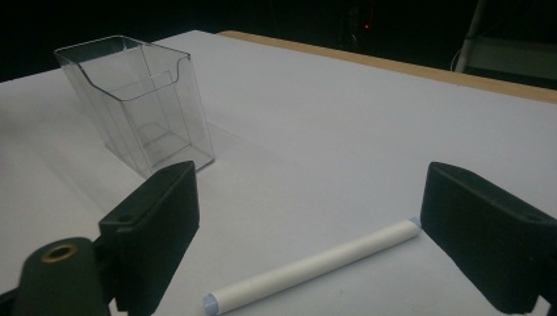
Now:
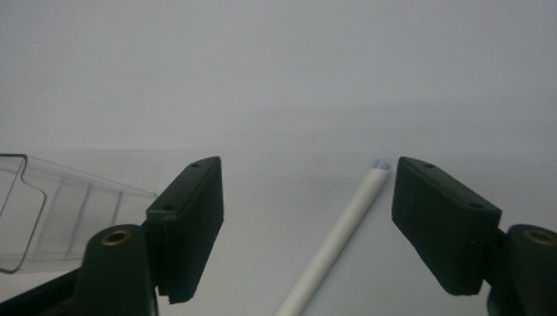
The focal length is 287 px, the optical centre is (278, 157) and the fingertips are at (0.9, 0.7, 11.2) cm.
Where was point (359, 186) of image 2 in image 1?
[388, 226]
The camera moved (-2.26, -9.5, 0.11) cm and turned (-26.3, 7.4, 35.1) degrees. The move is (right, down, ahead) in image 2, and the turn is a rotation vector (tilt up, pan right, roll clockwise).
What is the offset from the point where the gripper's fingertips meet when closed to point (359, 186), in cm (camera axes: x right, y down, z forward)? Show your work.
Same point in image 1: (388, 226)
Lens distortion: small
Without the rotation = (388, 226) rotated by (26.3, -7.4, -35.1) degrees = (332, 34)
Disparity in y = 34 - 186 = -152 px
Pixels from centre = 34 - 157 = -123 px
Depth = (focal length * move down - pixels from centre * move ahead) / disparity = (287 * (-9.5) - (-123) * 0.11) / (-152) = (-2726.5 - (-13.53)) / (-152) = -2712.97 / (-152) = 17.8 cm
Right of the camera = (x - centre x) * depth / focal length = (359 - 278) * 17.8 / 287 = 5.0 cm
Down from the camera = (y - centre y) * depth / focal length = (186 - 157) * 17.8 / 287 = 1.8 cm
From the fingertips = (right, down, depth) - fingertips = (5.0, 1.8, 17.8) - (0.9, 0.7, 11.2) = (4.1, 1.1, 6.6) cm
If I closed now, would that point be between the fingertips? no
